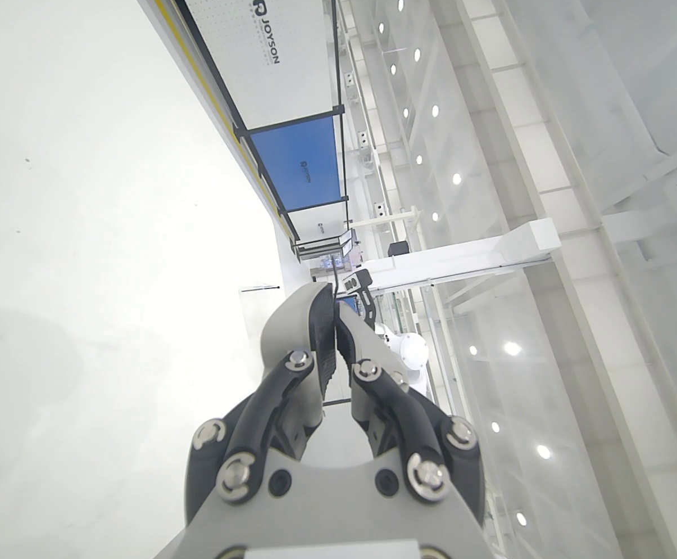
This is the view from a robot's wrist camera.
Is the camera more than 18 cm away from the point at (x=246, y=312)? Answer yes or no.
yes

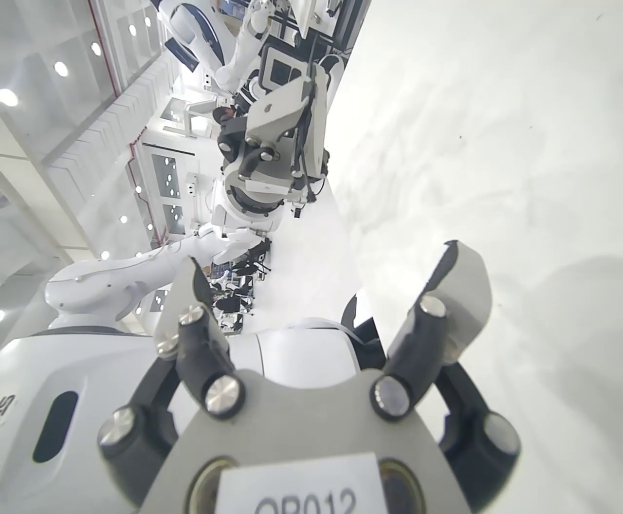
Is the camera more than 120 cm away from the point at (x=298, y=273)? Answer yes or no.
yes

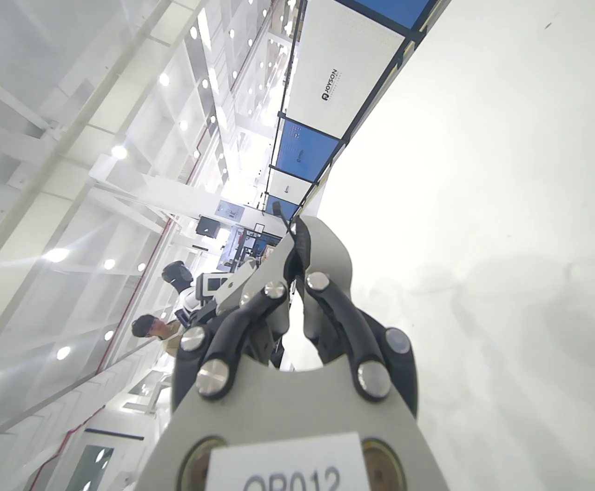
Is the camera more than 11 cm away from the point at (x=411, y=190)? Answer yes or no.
yes

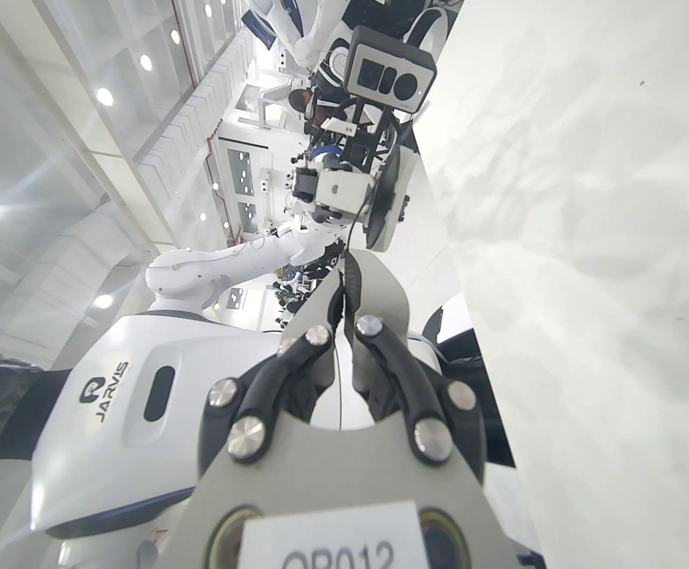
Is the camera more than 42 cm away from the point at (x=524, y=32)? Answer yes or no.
no

